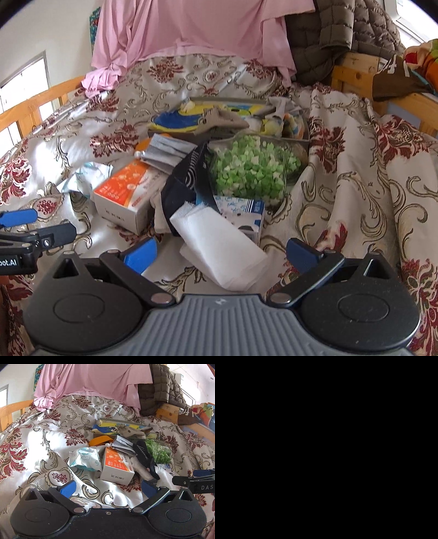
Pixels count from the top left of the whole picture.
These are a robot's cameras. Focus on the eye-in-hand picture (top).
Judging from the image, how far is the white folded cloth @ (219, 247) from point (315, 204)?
About 16.4 centimeters
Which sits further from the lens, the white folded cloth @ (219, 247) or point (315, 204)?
Point (315, 204)
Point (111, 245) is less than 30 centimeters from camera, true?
Yes
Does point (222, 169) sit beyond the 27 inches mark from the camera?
No
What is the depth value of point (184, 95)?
About 61.9 centimeters
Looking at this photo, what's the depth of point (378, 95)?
About 37.2 centimeters
